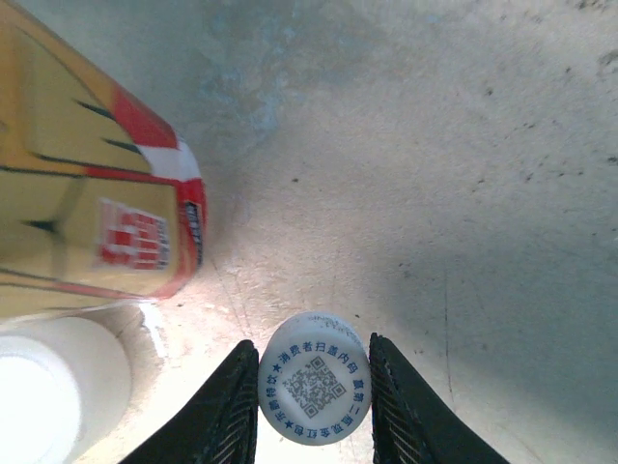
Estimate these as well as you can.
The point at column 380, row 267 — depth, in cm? About 16.5 cm
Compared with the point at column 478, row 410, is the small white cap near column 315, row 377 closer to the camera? Yep
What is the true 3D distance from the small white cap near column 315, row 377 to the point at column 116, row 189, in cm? About 6.4 cm
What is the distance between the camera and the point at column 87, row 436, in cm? About 14.3 cm
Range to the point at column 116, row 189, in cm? About 8.8 cm
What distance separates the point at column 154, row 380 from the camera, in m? About 0.164 m
